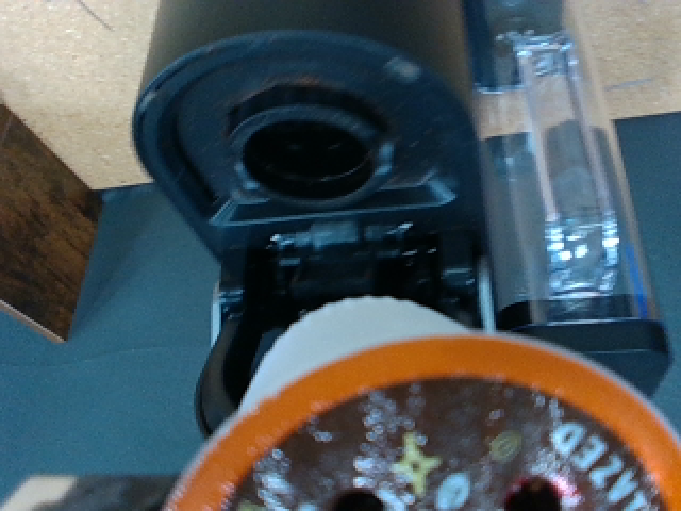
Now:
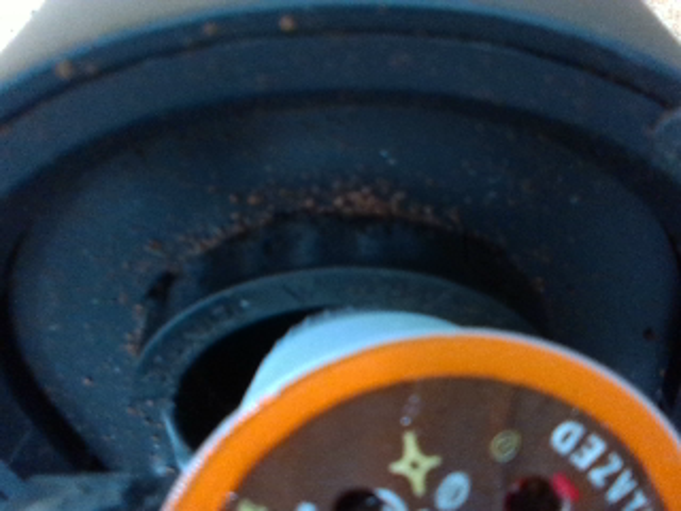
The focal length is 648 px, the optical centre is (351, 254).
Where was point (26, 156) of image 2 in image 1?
[196, 71]
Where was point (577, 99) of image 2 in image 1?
[363, 54]
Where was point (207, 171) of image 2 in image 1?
[250, 70]
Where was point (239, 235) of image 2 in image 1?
[262, 92]
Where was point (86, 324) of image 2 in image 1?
[205, 125]
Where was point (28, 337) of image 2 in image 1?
[182, 130]
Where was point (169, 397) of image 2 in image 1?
[238, 155]
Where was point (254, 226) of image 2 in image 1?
[267, 89]
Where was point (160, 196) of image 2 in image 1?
[234, 78]
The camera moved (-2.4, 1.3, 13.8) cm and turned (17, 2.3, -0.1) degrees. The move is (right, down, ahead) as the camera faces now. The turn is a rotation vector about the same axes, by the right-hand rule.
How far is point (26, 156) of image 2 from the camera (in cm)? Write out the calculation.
Match in image 1: (196, 71)
Lens distortion: small
Without the rotation = (196, 71) rotated by (-17, -2.3, 0.1) degrees = (175, 267)
Shift in x = 175 − 26 = 149 px
Pixels from centre = 175 − 351 = -176 px
Depth = (focal length × move right − pixels from centre × move ahead) ÷ shift = (648 × (-2.4) − (-176) × 13.8) ÷ 149 = (-1555.2 − (-2428.8)) ÷ 149 = 873.6 ÷ 149 = 5.9 cm
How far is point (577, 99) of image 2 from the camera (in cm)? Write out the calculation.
Match in image 1: (363, 54)
Lens distortion: small
Without the rotation = (363, 54) rotated by (-17, -2.3, 0.1) degrees = (337, 252)
Shift in x = 337 − 577 = -240 px
Pixels from centre = 337 − 351 = -14 px
Depth = (focal length × move right − pixels from centre × move ahead) ÷ shift = (648 × (-2.4) − (-14) × 13.8) ÷ (-240) = (-1555.2 − (-193.2)) ÷ (-240) = -1362 ÷ (-240) = 5.7 cm
